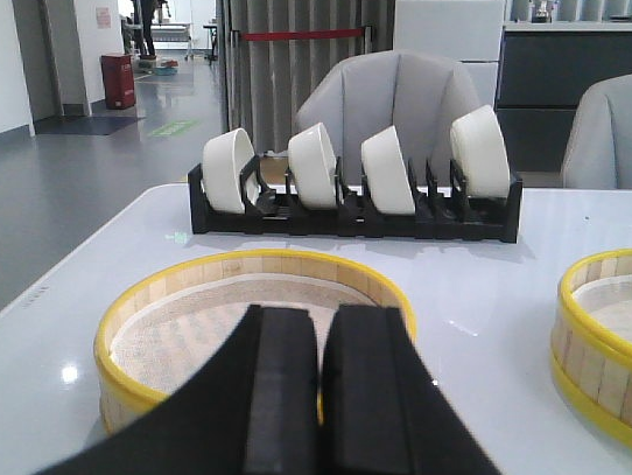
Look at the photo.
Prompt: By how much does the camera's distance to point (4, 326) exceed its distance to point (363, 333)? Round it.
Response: About 0.42 m.

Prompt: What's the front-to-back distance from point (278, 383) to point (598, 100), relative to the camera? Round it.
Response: Around 0.93 m deeper.

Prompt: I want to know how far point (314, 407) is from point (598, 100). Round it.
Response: 1.10 m or so.

